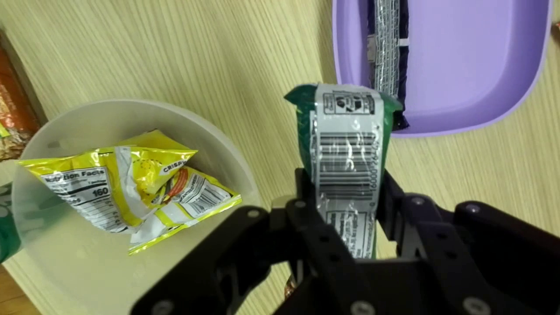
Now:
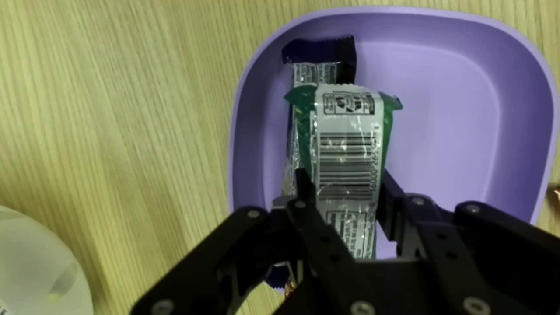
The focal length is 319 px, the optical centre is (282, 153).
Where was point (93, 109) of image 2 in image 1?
[218, 34]
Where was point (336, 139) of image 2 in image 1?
moved
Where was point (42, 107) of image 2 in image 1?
[179, 40]
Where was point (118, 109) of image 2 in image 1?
[237, 30]
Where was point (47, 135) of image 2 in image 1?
[185, 62]
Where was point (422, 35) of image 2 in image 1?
out of view
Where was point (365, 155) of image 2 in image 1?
moved
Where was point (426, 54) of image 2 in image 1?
out of view
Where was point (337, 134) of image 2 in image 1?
moved
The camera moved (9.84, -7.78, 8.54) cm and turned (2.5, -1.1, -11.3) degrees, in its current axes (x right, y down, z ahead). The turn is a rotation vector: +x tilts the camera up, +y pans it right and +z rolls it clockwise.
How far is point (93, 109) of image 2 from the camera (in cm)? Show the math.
Same point in image 1: (218, 34)
Lens distortion: small
With the camera's turn undone = (218, 34) rotated by (-2.5, 1.1, 11.3) degrees = (248, 40)
Shift in x = 248 - 93 = 155 px
Pixels from centre = 248 - 282 = -34 px
Depth = (focal length × move right - pixels from centre × move ahead) / shift = (319 × 9.84 - (-34) × 8.54) / 155 = (3138.96 - (-290.36)) / 155 = 3429.32 / 155 = 22.1 cm
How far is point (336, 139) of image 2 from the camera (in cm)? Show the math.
Same point in image 1: it moved, so can't triangulate
Depth by eye ≈ 14.1 cm
